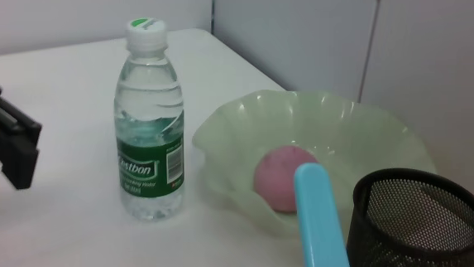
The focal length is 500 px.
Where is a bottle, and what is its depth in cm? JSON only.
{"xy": [150, 125], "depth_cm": 40.8}
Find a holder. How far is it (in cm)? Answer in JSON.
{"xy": [412, 228], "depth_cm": 36.2}
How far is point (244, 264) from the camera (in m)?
0.41
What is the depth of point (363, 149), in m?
0.52
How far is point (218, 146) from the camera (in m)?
0.49
